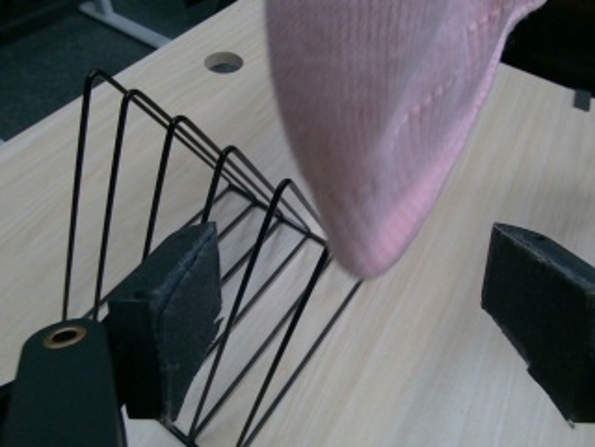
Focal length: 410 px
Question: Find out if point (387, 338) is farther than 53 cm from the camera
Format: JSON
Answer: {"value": false}

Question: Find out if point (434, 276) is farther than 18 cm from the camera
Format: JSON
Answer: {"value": true}

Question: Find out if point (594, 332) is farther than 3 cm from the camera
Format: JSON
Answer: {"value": true}

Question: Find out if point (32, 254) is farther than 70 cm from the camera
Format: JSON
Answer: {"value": false}

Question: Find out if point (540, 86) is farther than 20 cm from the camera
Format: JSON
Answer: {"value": true}

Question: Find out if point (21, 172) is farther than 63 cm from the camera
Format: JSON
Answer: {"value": false}

